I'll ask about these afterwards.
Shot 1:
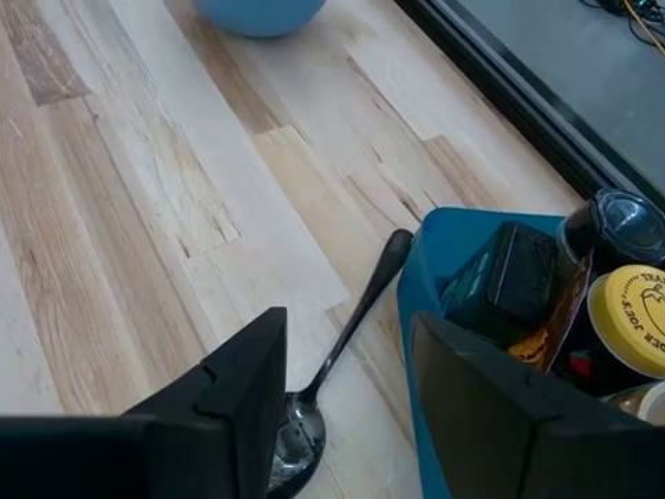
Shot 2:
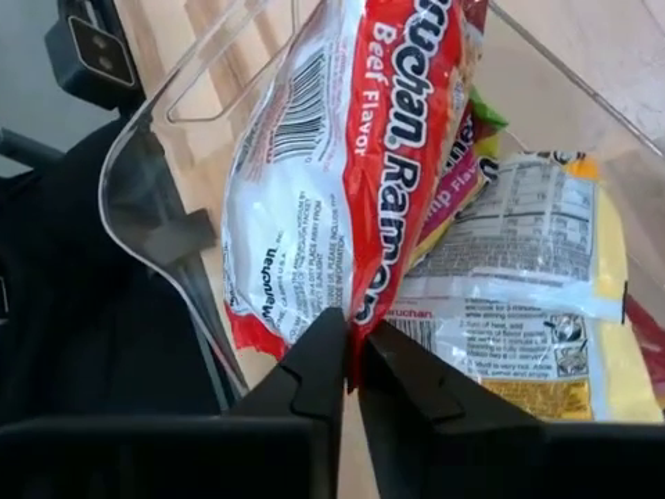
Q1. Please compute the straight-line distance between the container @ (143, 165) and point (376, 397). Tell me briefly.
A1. Roughly 295 millimetres in a straight line.

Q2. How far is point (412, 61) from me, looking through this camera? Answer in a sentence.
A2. The depth is 102 millimetres.

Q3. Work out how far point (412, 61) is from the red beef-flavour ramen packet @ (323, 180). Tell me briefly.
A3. About 33 millimetres, straight-line.

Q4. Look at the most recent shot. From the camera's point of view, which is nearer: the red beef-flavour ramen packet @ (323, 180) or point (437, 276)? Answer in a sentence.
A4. The red beef-flavour ramen packet @ (323, 180) is closest.

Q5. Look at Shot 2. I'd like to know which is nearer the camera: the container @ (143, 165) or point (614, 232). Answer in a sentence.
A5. It's point (614, 232).

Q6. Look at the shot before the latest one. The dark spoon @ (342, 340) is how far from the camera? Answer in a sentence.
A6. I'd say 276 millimetres.

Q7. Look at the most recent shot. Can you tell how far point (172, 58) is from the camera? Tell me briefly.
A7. Maybe 319 millimetres.

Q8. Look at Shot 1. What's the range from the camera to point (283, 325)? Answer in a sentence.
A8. The depth is 96 millimetres.

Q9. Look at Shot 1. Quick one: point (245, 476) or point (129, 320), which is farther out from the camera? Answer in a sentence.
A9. The more distant is point (129, 320).

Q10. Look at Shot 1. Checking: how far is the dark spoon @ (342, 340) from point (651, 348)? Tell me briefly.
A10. approx 152 millimetres

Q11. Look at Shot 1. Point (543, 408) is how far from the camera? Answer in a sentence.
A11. I'd say 62 millimetres.

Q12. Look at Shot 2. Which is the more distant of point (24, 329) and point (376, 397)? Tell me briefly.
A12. Farther: point (24, 329)

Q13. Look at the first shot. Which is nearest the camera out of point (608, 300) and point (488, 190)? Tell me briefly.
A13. Looks like point (608, 300).

